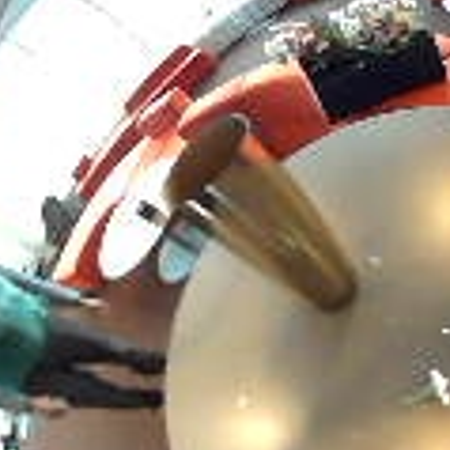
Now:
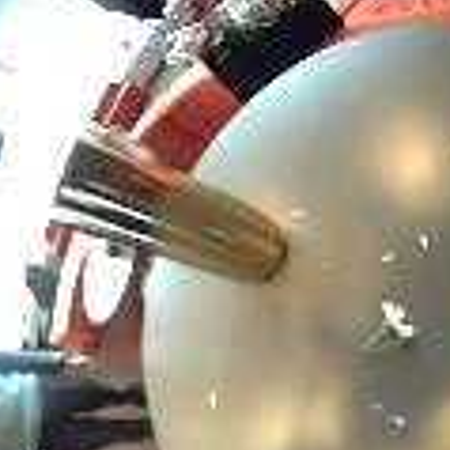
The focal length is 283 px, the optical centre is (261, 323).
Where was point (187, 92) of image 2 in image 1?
[268, 85]
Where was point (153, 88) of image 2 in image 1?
[223, 63]
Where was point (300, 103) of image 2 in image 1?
[399, 154]
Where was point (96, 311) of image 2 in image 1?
[110, 265]
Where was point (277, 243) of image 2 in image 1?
[348, 282]
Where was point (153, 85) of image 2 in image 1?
[224, 59]
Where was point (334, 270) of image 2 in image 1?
[395, 324]
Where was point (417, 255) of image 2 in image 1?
out of view
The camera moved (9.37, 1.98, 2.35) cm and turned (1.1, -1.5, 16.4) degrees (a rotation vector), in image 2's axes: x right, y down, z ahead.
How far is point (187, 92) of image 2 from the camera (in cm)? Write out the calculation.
Same point in image 1: (268, 85)
Lens distortion: too large to triangulate
Depth by eye ≈ 103.0 cm
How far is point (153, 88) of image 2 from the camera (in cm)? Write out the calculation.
Same point in image 1: (223, 63)
Lens distortion: too large to triangulate
Depth by eye ≈ 317.0 cm
